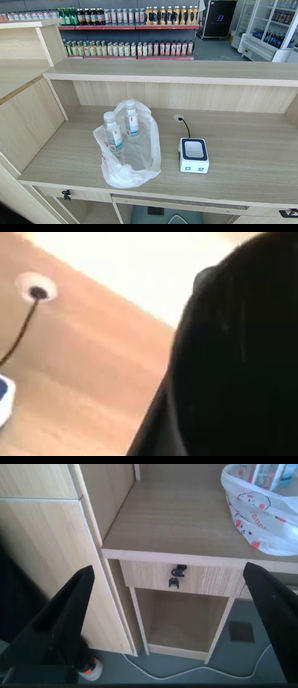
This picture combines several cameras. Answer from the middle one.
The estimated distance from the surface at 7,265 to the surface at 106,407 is 25.7 cm.
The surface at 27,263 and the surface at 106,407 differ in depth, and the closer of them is the surface at 106,407.
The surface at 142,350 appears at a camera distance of 66.0 cm.
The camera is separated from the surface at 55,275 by 67.9 cm.
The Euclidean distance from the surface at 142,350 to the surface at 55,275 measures 17.1 cm.
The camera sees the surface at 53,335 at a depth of 61.2 cm.
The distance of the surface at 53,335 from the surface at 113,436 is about 16.7 cm.
